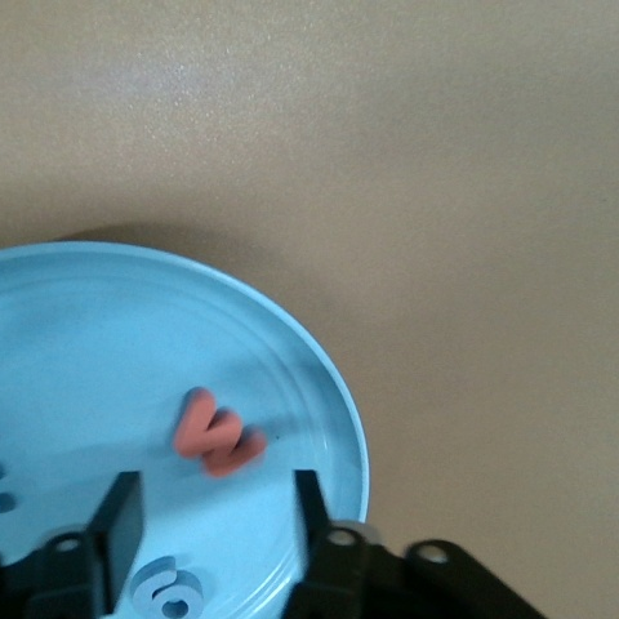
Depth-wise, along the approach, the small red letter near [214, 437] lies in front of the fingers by 2.1 cm.
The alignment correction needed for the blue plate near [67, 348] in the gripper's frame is 5.2 cm left and 4.6 cm up.
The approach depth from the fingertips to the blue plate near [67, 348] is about 1.3 cm.
